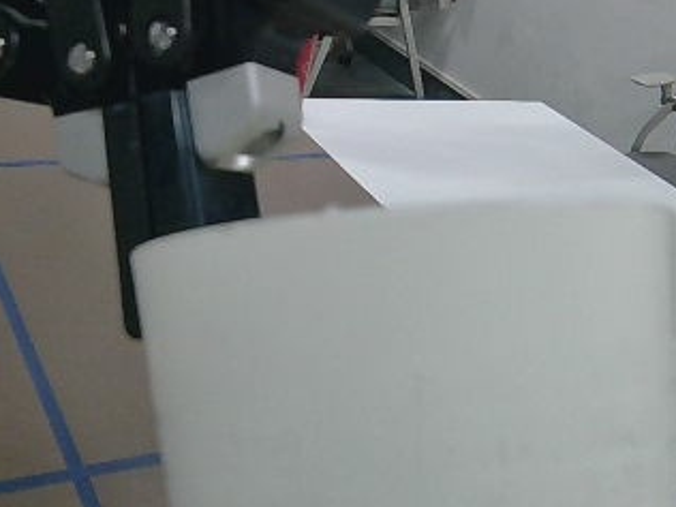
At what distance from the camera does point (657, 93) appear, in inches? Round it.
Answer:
Estimated at 119 inches.
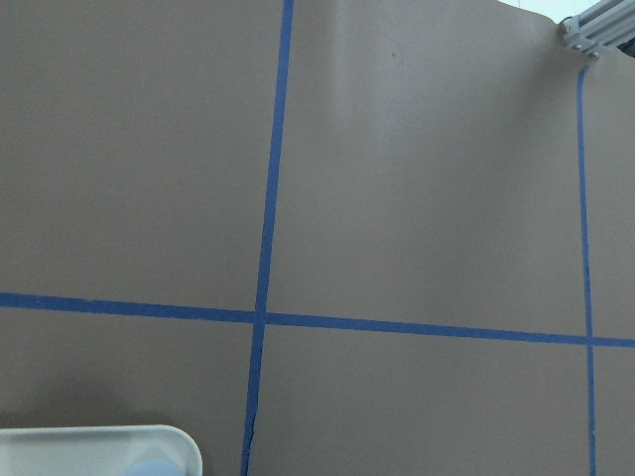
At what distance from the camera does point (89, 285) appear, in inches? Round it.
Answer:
Estimated at 14 inches.
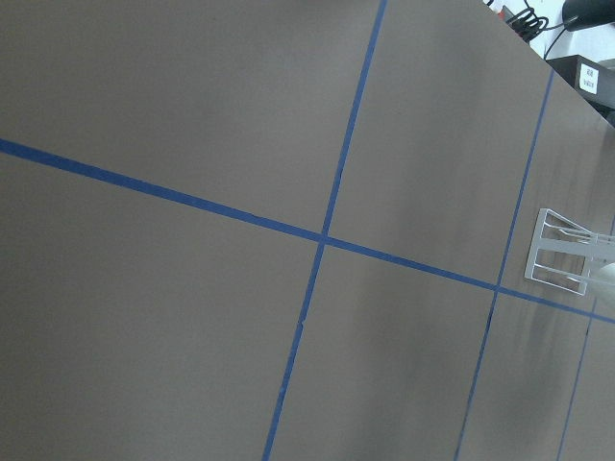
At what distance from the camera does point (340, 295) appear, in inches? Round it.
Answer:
Estimated at 22 inches.
